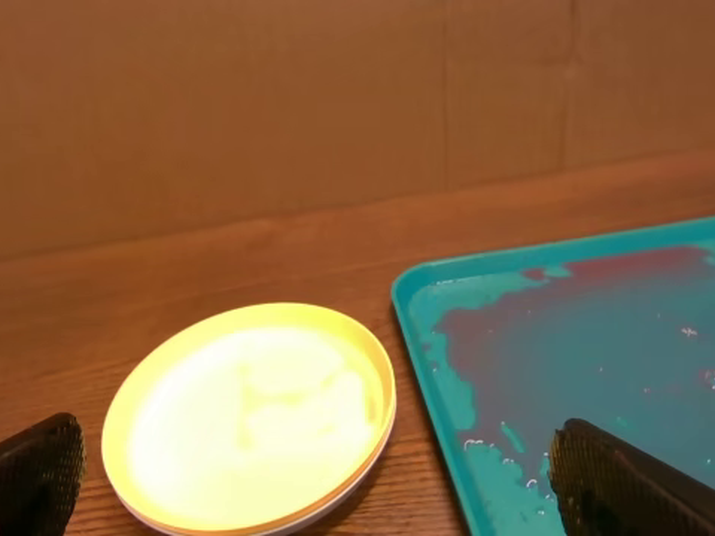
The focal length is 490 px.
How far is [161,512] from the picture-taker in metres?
0.251

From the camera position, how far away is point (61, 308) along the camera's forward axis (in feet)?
1.544

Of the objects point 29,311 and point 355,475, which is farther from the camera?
point 29,311

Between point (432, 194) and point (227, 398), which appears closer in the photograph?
point (227, 398)

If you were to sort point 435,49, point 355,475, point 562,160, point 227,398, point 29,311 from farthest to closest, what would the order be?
1. point 562,160
2. point 435,49
3. point 29,311
4. point 227,398
5. point 355,475

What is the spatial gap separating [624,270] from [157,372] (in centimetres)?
38.1

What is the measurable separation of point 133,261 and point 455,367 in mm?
394

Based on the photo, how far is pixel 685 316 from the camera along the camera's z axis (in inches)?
14.18

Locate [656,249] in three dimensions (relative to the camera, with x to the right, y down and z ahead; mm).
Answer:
(258, -16, 439)

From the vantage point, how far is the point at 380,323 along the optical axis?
395 mm

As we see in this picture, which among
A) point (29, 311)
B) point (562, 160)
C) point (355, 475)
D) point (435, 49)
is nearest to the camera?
point (355, 475)

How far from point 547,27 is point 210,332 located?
48.7 cm

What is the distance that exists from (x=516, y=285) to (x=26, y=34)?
55.8 cm

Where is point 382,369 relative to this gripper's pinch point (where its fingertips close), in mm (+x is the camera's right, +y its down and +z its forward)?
(24, 32, 220)

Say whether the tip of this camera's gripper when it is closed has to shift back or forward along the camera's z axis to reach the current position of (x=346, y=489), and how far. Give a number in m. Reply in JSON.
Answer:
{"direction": "forward", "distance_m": 0.152}

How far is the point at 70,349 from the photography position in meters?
0.411

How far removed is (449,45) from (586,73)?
0.549 ft

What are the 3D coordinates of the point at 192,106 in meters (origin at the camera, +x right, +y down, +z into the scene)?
(-0.190, -0.186, 0.543)

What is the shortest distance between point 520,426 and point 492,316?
4.24 inches

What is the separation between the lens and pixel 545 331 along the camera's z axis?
14.30 inches

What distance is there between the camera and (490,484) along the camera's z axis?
0.261 meters

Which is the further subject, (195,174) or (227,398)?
(195,174)

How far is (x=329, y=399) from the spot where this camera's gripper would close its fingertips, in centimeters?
22.8

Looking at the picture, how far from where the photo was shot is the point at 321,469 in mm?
275

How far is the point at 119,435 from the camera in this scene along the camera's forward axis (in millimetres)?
291

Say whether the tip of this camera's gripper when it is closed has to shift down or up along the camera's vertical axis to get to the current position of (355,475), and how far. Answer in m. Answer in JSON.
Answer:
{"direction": "down", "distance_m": 0.074}

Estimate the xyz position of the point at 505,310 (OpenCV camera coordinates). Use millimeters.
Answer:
(115, 33, 389)
